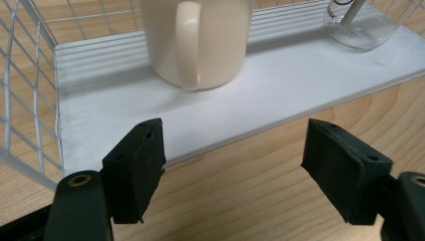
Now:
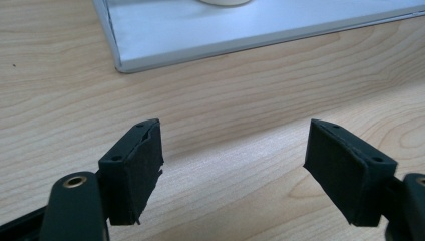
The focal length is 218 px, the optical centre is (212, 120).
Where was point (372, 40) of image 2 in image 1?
[370, 117]
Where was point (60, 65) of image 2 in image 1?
out of view
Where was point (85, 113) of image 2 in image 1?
out of view
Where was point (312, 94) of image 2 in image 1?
[305, 212]
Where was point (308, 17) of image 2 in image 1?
[298, 98]
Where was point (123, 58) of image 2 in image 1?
hidden
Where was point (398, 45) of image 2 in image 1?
[399, 122]
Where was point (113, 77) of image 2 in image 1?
hidden
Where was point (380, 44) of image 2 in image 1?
[380, 122]
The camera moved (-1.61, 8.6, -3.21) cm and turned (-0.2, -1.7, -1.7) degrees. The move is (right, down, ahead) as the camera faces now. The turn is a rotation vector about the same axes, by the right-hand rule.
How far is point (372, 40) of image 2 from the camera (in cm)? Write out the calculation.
Same point in image 1: (370, 117)
Lens distortion: small
Without the rotation = (370, 117) rotated by (0.2, 1.7, 1.7) degrees = (380, 121)
Disparity in y = 121 - 40 = 81 px
Pixels from centre = 121 - 120 = 1 px
Depth = (focal length · move down - pixels from centre · move ahead) / disparity = (218 · 8.6 - 1 · (-3.21)) / 81 = (1874.8 - (-3.21)) / 81 = 1878.01 / 81 = 23.2 cm
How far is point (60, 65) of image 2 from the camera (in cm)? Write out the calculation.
Same point in image 1: out of view, so can't triangulate
Estimated depth ≈ 17.7 cm
